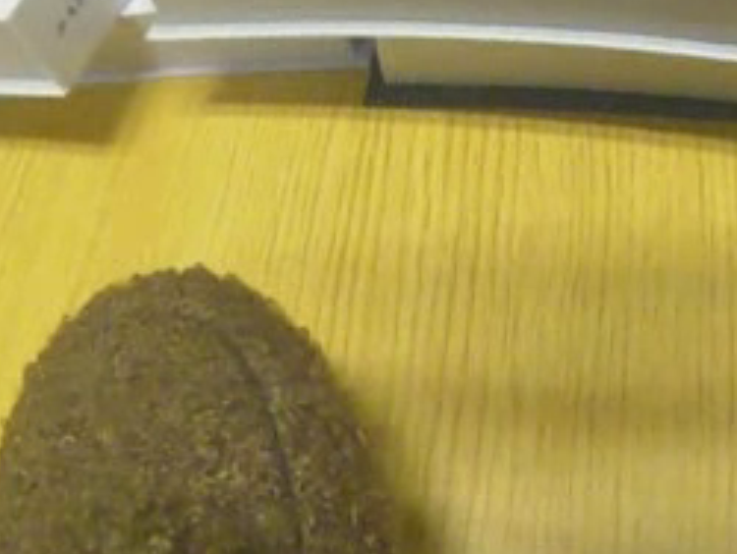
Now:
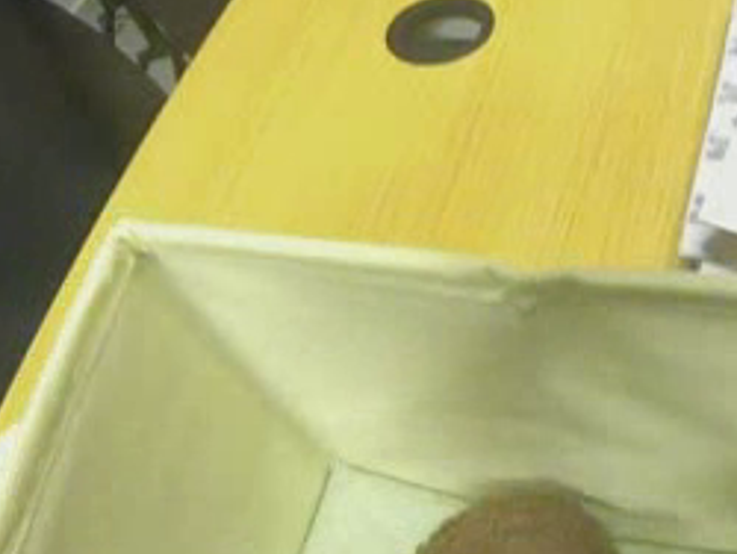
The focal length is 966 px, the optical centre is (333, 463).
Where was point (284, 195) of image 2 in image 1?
out of view
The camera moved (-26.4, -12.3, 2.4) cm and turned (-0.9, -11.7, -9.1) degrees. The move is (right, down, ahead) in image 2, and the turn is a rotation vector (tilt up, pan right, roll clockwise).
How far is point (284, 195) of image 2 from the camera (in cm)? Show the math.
Match in image 1: out of view, so can't triangulate
Depth by eye ≈ 45.5 cm
